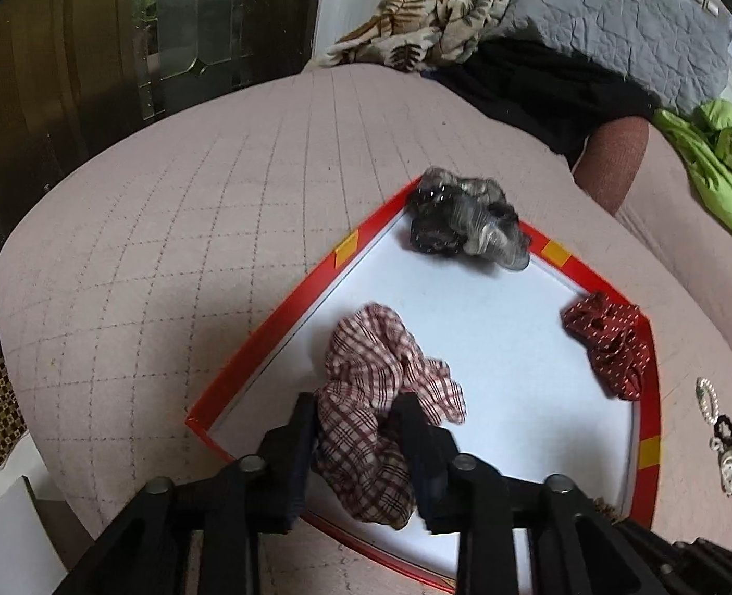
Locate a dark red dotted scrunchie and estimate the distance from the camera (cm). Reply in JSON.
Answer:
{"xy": [609, 346], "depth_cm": 18.9}

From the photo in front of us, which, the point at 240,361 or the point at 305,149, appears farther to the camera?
the point at 305,149

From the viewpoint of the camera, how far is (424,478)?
0.229 feet

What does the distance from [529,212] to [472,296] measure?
19.2 cm

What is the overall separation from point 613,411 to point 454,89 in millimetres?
623

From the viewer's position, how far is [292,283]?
19.5 cm

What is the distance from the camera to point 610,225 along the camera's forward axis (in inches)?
15.86

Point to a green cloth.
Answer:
(727, 178)

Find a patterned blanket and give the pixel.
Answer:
(440, 17)

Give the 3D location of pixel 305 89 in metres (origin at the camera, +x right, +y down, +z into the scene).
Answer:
(-0.098, -0.349, 0.448)

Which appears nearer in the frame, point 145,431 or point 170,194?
point 145,431

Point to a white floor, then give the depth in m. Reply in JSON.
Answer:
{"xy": [543, 366], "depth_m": 0.189}

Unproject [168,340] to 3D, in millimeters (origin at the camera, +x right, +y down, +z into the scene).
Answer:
(-112, 23, 156)

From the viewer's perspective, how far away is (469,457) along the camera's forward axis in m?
0.075

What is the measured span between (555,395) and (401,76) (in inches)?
25.00

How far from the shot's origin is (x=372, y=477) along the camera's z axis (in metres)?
0.096

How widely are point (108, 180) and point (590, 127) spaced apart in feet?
2.533

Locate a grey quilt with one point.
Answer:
(617,27)

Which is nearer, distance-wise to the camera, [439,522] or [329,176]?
[439,522]

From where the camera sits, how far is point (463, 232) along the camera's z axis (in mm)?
188

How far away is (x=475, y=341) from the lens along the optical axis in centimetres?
18.9

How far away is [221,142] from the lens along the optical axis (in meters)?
0.303

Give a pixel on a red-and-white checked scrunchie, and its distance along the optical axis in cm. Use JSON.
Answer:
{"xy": [376, 372], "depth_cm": 12.0}
